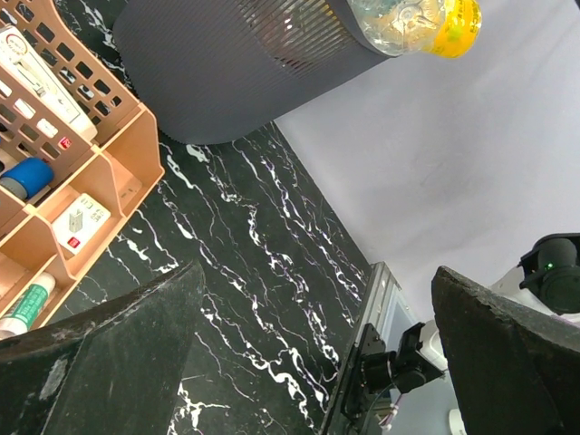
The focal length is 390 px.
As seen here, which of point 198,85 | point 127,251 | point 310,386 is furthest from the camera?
point 310,386

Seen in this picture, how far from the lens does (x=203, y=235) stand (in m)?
0.524

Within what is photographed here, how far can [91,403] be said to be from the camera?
0.264ft

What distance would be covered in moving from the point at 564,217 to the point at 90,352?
836mm

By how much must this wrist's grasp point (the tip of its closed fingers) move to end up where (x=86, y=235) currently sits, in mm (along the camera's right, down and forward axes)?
(-189, -4, 212)

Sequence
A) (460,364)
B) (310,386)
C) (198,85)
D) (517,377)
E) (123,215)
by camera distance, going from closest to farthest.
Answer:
1. (517,377)
2. (460,364)
3. (123,215)
4. (198,85)
5. (310,386)

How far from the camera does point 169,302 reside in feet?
0.388

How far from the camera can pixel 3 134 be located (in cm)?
36.5

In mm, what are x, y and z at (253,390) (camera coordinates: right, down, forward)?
(-45, 217, 492)

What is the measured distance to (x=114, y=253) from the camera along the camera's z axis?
0.421 m

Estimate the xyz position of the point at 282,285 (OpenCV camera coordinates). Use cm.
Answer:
(-1.1, 10.5, 61.0)

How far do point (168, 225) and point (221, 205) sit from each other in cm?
10.1

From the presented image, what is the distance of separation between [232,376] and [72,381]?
43.3 cm

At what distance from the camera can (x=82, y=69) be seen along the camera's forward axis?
43.0cm

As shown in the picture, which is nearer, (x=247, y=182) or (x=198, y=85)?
(x=198, y=85)

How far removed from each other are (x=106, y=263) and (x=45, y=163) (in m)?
0.109

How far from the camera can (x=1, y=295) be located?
0.323m

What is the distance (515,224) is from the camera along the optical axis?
741 mm

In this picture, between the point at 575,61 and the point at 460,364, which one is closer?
the point at 460,364

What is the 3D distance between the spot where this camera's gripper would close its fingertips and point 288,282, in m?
0.480

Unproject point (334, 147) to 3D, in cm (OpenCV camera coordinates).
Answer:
(9.2, -14.1, 78.7)

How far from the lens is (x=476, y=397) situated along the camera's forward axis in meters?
0.097

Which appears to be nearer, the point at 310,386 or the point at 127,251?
the point at 127,251

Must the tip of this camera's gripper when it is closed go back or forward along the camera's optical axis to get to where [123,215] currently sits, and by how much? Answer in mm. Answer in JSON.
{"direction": "forward", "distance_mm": 249}

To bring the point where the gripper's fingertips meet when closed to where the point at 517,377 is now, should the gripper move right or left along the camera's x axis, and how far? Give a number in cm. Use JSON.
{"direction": "right", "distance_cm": 3.7}

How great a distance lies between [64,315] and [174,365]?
294 mm

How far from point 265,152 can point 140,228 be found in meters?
0.308
